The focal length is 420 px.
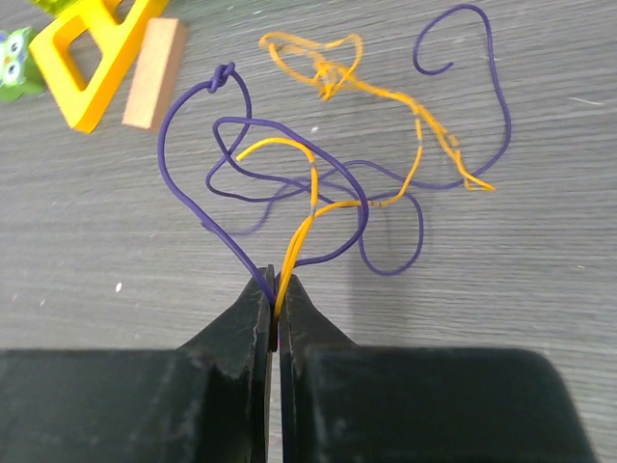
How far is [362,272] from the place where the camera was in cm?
22.5

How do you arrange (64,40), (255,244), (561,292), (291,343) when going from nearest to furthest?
(291,343) < (561,292) < (255,244) < (64,40)

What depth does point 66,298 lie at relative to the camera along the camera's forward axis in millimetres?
303

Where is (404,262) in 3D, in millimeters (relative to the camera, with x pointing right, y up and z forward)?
(49, -16, 218)

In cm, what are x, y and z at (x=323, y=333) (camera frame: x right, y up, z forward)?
(0.3, -2.2, 9.0)

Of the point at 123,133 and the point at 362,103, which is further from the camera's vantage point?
the point at 123,133

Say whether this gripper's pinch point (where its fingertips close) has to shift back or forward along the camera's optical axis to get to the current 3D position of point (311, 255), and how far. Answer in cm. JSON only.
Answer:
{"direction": "forward", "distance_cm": 8.7}

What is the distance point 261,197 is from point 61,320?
18.9 centimetres

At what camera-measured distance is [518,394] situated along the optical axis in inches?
1.30

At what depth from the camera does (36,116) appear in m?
0.33

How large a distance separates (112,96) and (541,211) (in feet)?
0.95

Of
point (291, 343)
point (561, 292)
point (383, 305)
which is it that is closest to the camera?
point (291, 343)

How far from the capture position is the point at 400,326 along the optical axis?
216 mm

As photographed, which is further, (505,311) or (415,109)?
(415,109)

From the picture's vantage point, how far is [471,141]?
0.21 m

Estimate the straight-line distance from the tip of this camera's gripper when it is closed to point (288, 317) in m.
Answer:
0.05

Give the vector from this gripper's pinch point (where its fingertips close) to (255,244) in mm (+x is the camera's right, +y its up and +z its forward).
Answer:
(-20, 10, 100)

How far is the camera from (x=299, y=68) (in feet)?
0.82

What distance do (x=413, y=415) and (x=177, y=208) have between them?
0.855 ft

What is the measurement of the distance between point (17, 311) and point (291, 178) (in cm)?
25.6

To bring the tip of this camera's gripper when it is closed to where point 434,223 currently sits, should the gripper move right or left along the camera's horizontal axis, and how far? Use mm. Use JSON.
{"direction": "right", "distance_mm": 75}

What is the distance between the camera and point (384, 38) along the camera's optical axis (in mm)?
232

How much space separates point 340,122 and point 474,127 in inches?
2.75

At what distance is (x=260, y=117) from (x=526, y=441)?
24.5 centimetres

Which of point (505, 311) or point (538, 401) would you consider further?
point (505, 311)

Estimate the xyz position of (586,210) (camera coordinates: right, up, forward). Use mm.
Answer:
(124, 9, 192)

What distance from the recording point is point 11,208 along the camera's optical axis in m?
0.34
